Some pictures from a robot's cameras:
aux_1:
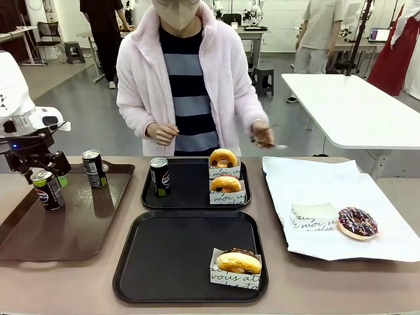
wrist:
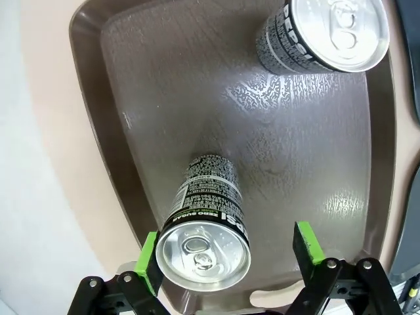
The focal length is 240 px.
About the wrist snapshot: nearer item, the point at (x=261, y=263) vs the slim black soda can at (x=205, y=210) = the slim black soda can at (x=205, y=210)
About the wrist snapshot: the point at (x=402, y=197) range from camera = 24.9 cm
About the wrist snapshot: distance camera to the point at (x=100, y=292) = 8.2 cm
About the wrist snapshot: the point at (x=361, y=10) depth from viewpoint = 7.5 cm
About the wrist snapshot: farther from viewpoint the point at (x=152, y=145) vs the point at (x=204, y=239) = the point at (x=152, y=145)
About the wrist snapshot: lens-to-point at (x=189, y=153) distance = 22.4 cm
